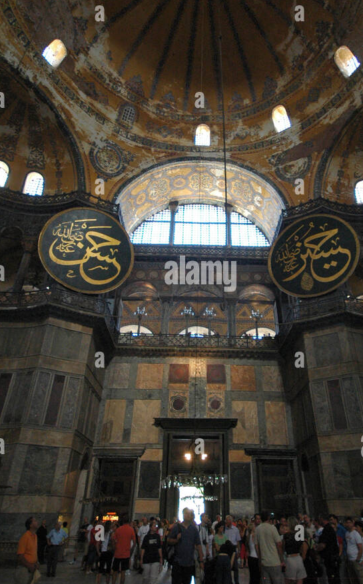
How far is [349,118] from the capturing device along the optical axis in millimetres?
17738

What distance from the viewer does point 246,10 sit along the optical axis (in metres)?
20.2

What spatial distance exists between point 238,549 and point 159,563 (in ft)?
10.6

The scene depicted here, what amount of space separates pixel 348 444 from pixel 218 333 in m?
8.05

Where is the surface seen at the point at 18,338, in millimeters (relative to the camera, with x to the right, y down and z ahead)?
(-5880, 1715, 14732)

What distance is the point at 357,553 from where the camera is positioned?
6032mm

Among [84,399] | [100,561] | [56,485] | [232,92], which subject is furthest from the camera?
[232,92]

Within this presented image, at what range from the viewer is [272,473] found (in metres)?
15.6

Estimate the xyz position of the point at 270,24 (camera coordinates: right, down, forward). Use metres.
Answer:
(4.45, -13.24, 20.01)

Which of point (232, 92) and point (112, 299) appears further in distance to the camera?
point (232, 92)

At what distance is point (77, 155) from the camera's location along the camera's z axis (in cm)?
1832

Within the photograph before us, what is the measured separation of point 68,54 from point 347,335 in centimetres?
1709

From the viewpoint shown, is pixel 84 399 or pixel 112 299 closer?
pixel 84 399

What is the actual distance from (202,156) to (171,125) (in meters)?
2.47

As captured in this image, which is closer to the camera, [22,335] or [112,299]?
[22,335]

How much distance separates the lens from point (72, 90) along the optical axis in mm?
18658

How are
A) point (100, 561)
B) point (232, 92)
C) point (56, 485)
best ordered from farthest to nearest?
point (232, 92) > point (56, 485) > point (100, 561)

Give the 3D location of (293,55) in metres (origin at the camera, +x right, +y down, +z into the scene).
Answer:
(5.57, -11.69, 19.91)

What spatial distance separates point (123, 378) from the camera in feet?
57.0

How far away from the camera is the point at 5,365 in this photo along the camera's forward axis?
1417cm

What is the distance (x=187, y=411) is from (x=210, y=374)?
1927mm

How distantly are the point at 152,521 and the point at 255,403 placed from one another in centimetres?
1075

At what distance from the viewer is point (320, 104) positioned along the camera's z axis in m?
18.9
